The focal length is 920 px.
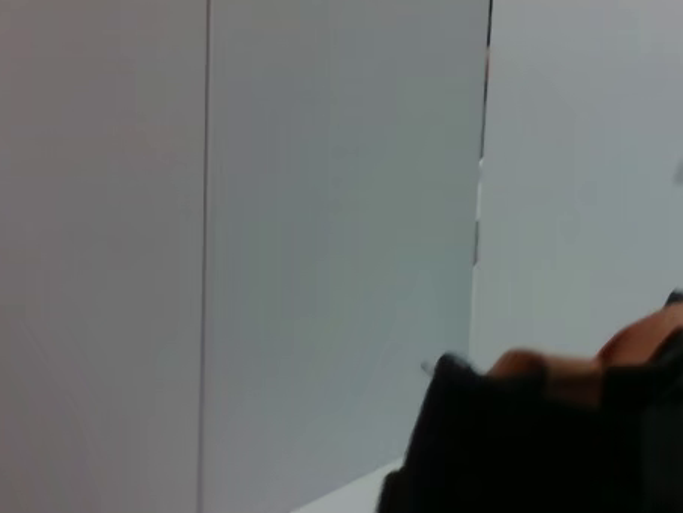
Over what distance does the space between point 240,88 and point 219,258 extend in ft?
0.352

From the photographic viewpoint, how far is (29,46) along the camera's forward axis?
0.451 m

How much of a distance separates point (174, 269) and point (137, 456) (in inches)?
4.31

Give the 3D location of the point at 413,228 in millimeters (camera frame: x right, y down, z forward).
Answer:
(63, -24, 794)

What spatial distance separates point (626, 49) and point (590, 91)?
47 millimetres

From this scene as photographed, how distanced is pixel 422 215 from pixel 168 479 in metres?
0.351

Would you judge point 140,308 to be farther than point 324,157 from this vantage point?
No

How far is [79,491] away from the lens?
0.494m

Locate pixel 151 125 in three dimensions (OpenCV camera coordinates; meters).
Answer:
(-0.105, -0.072, 0.521)

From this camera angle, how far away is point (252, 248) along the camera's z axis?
60.5 cm

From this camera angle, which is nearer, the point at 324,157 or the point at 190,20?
the point at 190,20

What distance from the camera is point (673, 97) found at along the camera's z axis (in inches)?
31.74

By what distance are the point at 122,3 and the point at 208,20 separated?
0.068 metres

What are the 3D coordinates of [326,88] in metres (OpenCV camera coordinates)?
(-0.010, -0.120, 0.663)

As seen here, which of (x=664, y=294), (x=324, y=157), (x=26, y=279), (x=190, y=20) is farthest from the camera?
(x=664, y=294)

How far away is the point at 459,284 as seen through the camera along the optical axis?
2.895 feet

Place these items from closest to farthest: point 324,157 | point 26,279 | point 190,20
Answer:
point 26,279
point 190,20
point 324,157

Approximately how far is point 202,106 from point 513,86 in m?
0.416

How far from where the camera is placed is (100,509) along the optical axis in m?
0.508

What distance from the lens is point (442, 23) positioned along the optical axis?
80.5 cm

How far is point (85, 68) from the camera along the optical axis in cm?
47.9

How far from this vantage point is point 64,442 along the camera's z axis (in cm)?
48.3

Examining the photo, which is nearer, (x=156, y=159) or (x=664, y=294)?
(x=156, y=159)
